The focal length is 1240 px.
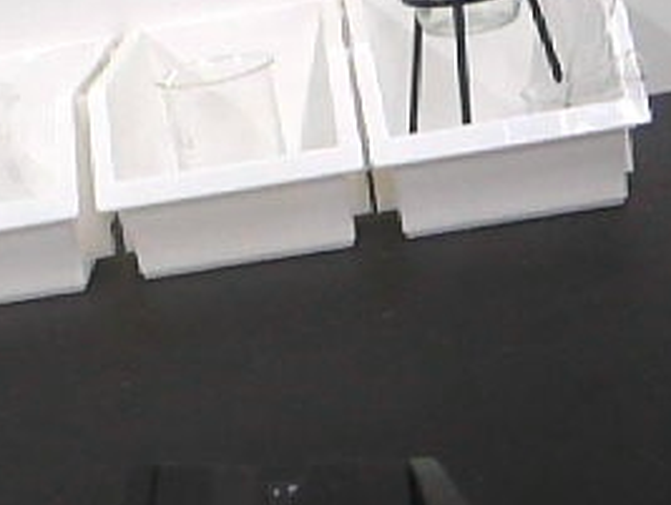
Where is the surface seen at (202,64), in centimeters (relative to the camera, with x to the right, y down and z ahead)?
(-9.3, -13.2, 86.1)

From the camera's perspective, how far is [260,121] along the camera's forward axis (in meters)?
0.761

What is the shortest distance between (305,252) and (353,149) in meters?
0.075

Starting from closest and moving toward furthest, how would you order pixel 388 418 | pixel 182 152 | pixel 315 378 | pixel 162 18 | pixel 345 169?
pixel 388 418
pixel 315 378
pixel 345 169
pixel 182 152
pixel 162 18

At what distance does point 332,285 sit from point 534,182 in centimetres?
13.0

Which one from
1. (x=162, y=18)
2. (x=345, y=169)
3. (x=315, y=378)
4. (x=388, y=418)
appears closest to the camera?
(x=388, y=418)

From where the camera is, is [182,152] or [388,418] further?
[182,152]

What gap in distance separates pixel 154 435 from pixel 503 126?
26.0 cm

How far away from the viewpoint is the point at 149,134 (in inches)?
29.97

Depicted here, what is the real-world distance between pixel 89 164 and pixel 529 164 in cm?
25.1

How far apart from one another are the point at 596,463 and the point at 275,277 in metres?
0.270

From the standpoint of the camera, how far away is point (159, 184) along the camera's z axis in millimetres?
689

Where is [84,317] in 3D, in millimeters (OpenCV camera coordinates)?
(-141, 37, 691)

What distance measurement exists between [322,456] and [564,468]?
98mm

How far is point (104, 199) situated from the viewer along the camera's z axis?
691 mm

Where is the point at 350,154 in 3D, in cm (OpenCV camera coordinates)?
(0.8, -5.4, 68.6)

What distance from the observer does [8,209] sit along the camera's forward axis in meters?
0.695

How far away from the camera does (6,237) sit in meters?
0.709

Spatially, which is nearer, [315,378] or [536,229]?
[315,378]

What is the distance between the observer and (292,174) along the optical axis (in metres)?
0.686

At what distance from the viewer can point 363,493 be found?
112 mm

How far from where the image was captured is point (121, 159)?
2.328ft

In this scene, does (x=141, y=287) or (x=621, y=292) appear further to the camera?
(x=141, y=287)
